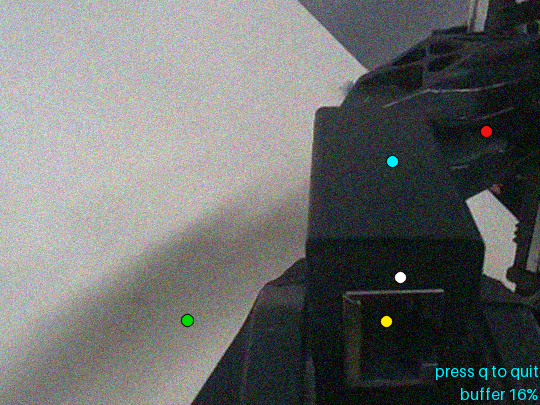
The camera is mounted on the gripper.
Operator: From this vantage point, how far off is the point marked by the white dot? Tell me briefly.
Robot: 6.7 centimetres.
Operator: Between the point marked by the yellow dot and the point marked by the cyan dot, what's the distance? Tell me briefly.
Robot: approx 2.5 centimetres
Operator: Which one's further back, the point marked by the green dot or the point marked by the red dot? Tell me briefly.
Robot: I'd go with the point marked by the green dot.
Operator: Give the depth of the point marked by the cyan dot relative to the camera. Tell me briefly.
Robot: The depth is 8.3 centimetres.
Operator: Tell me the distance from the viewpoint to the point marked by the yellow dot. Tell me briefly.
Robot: That's 6.9 centimetres.
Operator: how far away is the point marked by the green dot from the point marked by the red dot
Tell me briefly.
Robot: Around 13.9 centimetres, point to point.
